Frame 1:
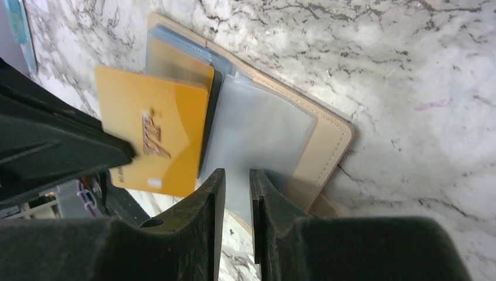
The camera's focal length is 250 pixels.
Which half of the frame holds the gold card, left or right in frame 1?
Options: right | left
left
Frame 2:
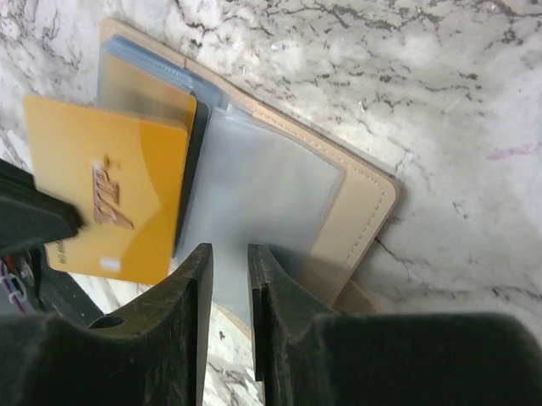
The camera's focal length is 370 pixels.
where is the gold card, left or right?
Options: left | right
left
